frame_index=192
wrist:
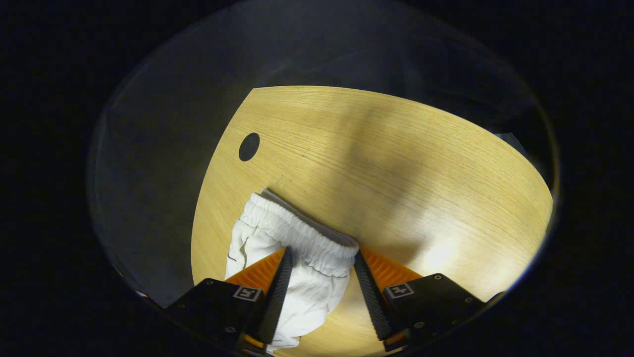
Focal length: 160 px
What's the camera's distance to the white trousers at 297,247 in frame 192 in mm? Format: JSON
{"value_mm": 141}
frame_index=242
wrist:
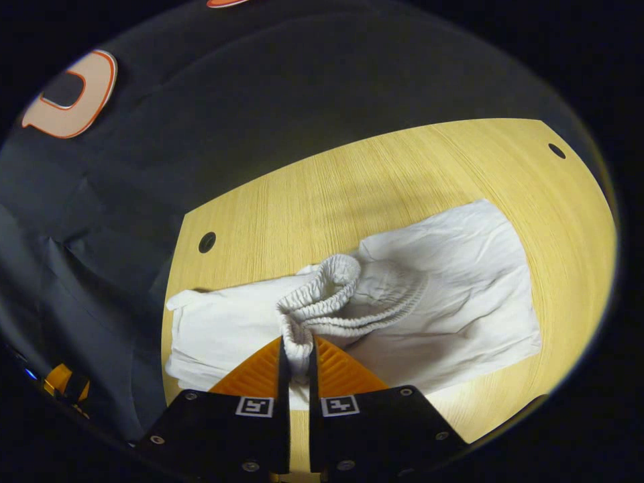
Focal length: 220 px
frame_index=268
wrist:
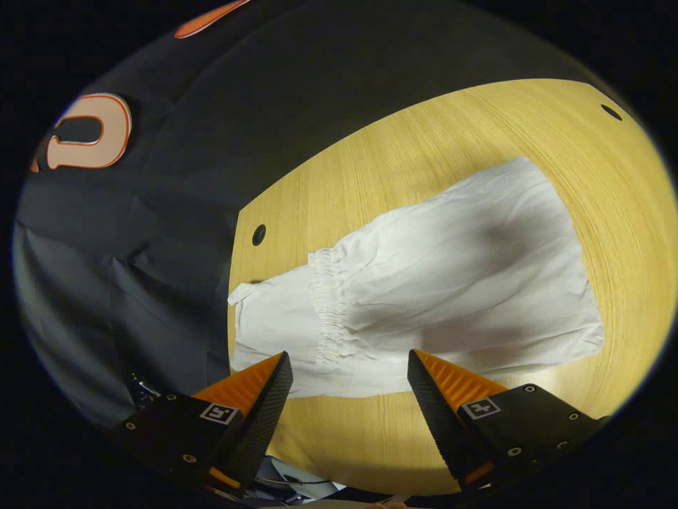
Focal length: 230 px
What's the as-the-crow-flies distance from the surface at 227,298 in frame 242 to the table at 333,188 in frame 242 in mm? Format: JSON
{"value_mm": 266}
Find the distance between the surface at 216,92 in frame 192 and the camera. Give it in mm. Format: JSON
{"value_mm": 242}
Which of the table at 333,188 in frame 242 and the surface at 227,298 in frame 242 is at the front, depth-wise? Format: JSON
{"value": "surface at 227,298 in frame 242"}
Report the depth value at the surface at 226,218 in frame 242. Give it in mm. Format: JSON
{"value_mm": 425}
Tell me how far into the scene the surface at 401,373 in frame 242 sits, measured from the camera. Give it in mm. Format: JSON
{"value_mm": 158}
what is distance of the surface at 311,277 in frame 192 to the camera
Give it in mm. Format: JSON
{"value_mm": 125}
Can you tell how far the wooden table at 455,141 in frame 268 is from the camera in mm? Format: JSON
{"value_mm": 260}
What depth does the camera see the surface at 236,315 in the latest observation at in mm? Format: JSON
{"value_mm": 443}
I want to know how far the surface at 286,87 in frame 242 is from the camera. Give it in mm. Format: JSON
{"value_mm": 242}
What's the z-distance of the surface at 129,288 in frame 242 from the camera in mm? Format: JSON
{"value_mm": 391}
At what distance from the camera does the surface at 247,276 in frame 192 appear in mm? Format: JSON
{"value_mm": 83}
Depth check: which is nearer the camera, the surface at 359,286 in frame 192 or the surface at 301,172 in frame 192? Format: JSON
{"value": "surface at 359,286 in frame 192"}
